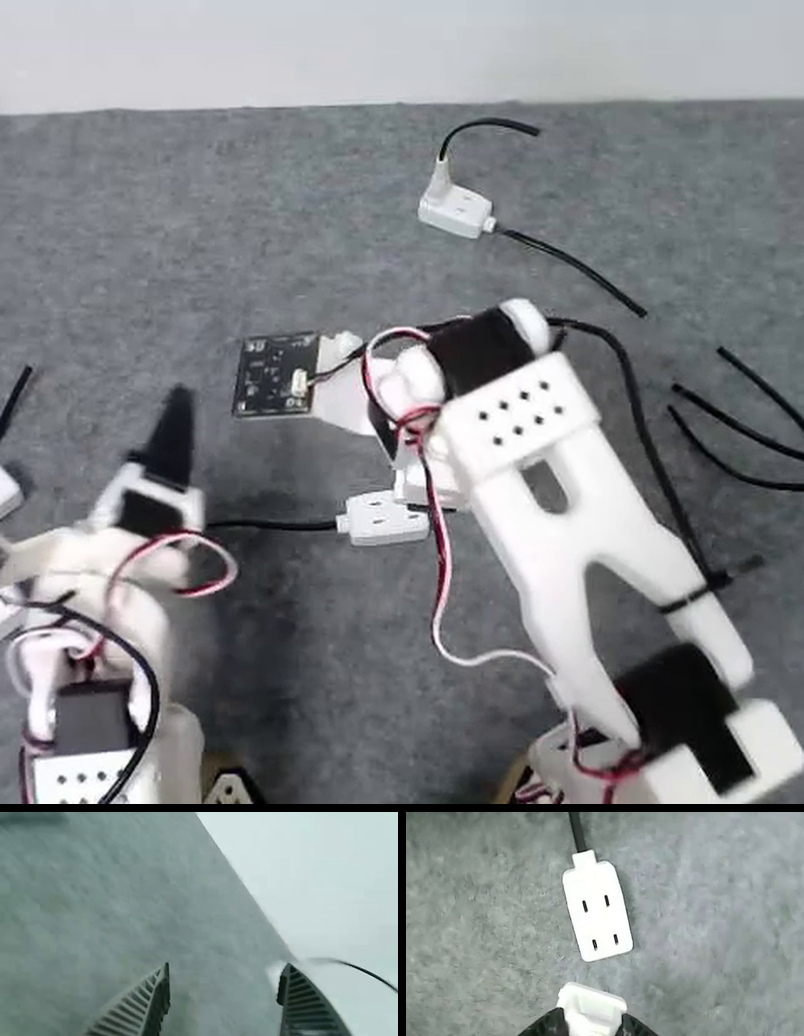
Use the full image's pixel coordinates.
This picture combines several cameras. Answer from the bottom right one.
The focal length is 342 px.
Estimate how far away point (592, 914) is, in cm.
18.6
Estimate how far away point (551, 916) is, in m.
0.202
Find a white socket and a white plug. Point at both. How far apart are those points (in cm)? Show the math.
White socket: at (598, 915), depth ≈ 18.7 cm
White plug: at (591, 1009), depth ≈ 12.9 cm
Difference in the image plane ≈ 4.5 cm
Depth difference = 18.7 - 12.9 = 5.8 cm
Total distance = √(difference in the image plane² + depth difference²) = √(4.5² + 5.8²) = 7.3 cm
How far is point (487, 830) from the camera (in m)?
0.182
